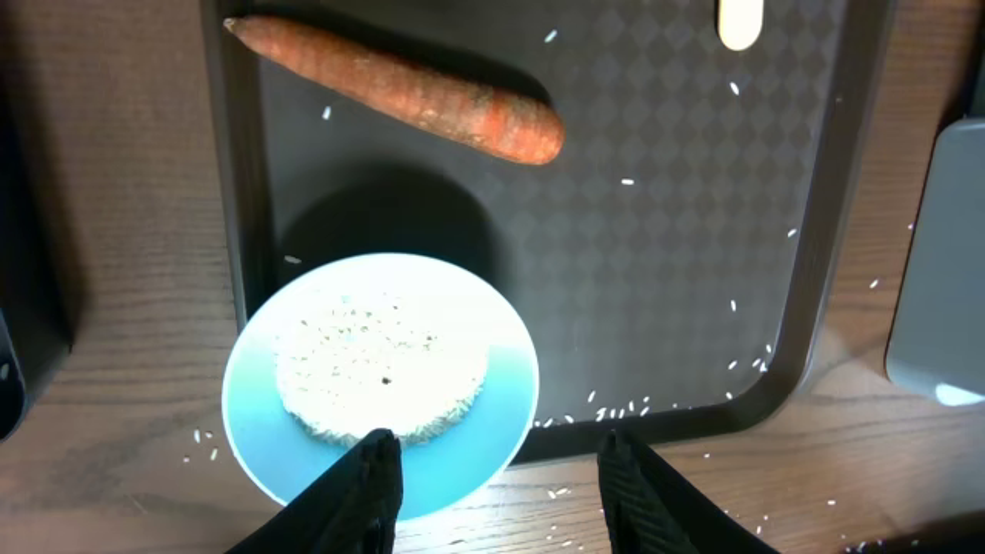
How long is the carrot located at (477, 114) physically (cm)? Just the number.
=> 12.7
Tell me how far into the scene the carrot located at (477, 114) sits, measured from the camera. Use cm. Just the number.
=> 19.1
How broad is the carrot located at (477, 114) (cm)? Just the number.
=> 2.1
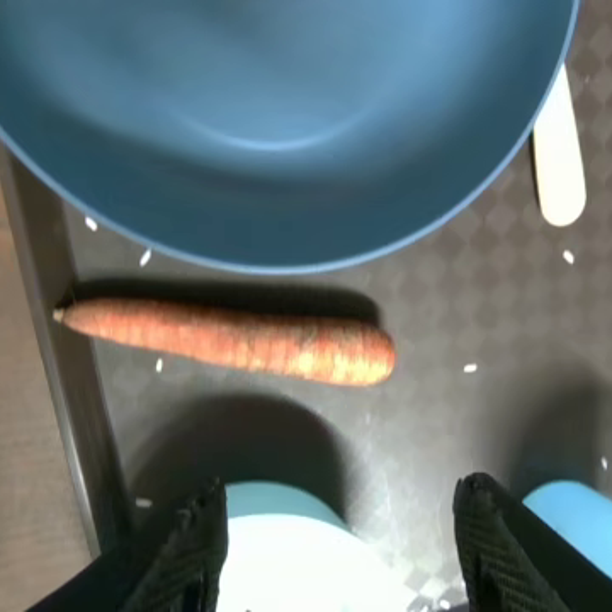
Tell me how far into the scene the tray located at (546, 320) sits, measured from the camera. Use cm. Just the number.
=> 26.3
